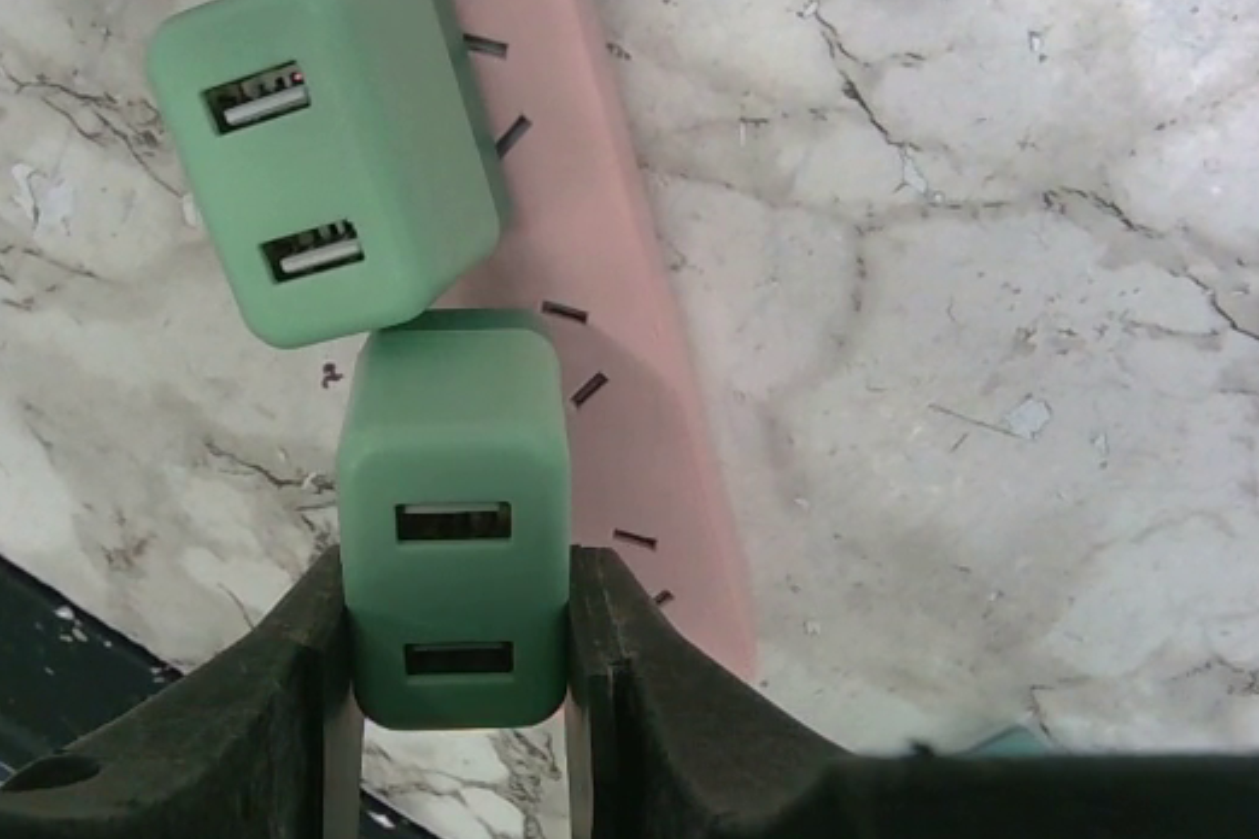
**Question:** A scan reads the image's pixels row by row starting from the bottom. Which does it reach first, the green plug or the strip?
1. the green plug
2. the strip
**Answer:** 1

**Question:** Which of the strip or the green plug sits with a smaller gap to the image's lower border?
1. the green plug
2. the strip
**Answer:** 1

